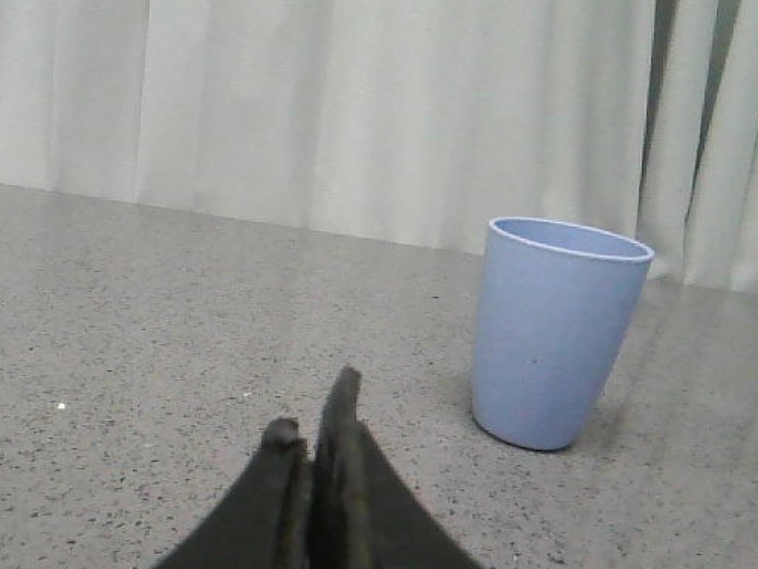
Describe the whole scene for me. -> A plain light blue cup stands upright on a grey speckled surface, towards the right. Pale, curtain-like folds hang behind it. The dark tips of a gripper reach in from the bottom of the view.
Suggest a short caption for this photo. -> Blue cup on a speckled surface
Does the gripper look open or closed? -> The gripper looks closed, with its dark fingertips close together.
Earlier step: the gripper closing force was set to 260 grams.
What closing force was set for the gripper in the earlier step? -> The gripper closing force was set to 260 grams.
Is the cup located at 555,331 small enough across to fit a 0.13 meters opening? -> yes
